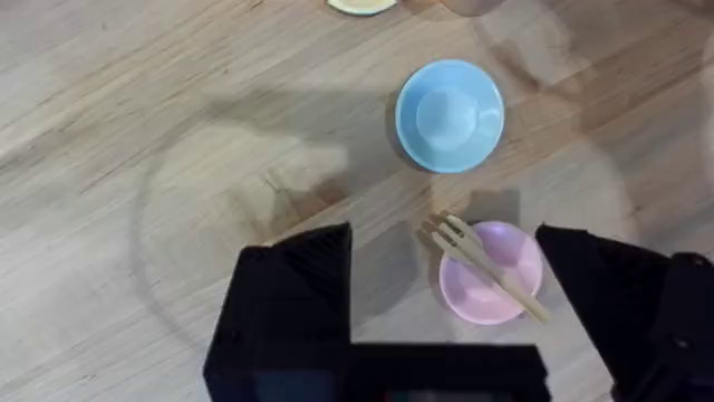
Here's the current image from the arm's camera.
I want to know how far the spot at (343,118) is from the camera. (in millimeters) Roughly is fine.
Depth: 295 millimeters.

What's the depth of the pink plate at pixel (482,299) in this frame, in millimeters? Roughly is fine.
The camera is 314 millimeters from the pink plate at pixel (482,299).

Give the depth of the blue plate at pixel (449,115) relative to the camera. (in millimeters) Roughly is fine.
It's roughly 297 millimeters from the lens.

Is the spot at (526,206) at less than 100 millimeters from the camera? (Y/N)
N

